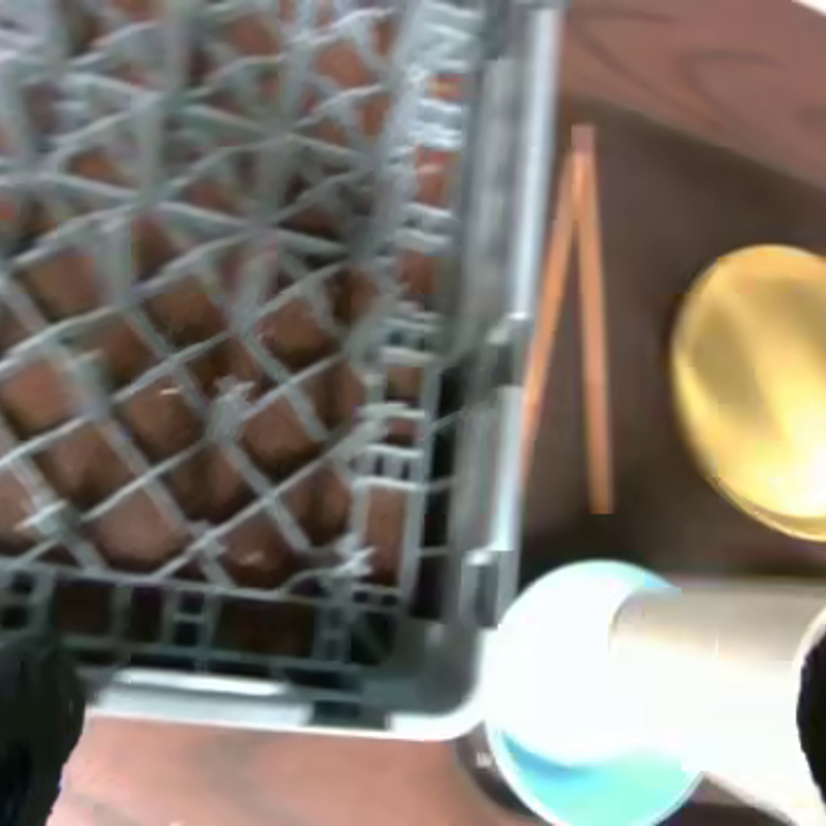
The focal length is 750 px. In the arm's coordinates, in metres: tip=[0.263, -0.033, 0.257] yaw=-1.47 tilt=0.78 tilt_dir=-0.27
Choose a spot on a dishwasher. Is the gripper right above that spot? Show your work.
Dishwasher: pixel (104, 322)
Spot straight below the gripper: (229, 626)
Gap right in the picture ≈ -0.066 m
Gap up in the picture ≈ 0.133 m
Picture right, in the arm's axes = (cos(yaw), sin(yaw)) = (cos(-1.47), sin(-1.47)) = (0.101, -0.995)
Picture up, in the arm's axes = (-sin(yaw), cos(yaw)) = (0.995, 0.101)
Move = gap right × picture right + gap up × picture up = -0.066 × (0.101, -0.995) + 0.133 × (0.995, 0.101) = (0.126, 0.079) m
Goal = tip + move = (0.263, -0.033) + (0.126, 0.079) = (0.389, 0.046) m
Length of the move = √(0.126² + 0.079²) = 0.149 m
Lined up (within 0.02 m)? 0.149 ≥ 0.02, so no
